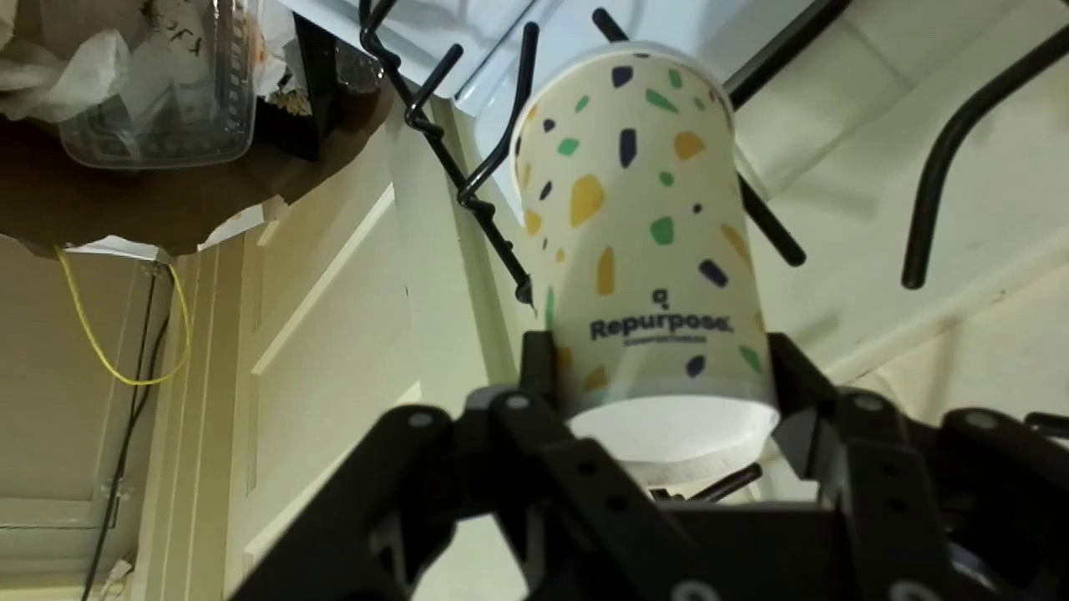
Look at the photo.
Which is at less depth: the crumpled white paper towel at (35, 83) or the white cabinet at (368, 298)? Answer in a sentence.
That's the crumpled white paper towel.

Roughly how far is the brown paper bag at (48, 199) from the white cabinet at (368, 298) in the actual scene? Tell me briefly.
approx 0.523 m

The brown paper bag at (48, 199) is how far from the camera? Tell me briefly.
0.522 m or so.

